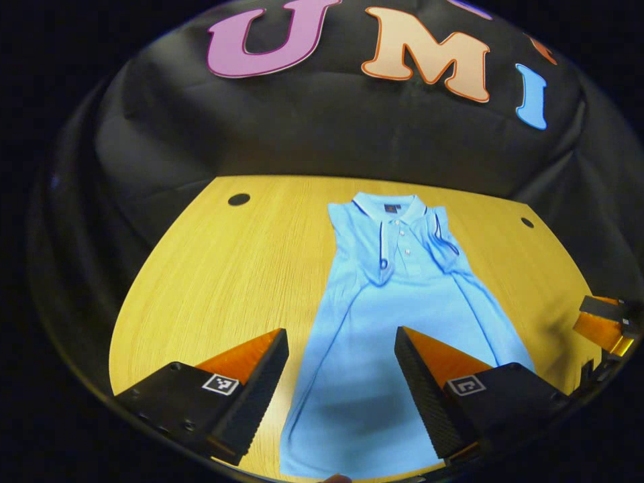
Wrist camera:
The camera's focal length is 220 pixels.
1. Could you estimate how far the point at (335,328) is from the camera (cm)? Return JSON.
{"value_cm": 23.7}
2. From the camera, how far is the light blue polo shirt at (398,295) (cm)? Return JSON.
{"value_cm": 27.6}
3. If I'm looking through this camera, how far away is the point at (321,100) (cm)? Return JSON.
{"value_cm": 36.8}
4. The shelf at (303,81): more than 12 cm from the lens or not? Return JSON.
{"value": null}
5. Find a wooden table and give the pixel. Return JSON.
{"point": [217, 268]}
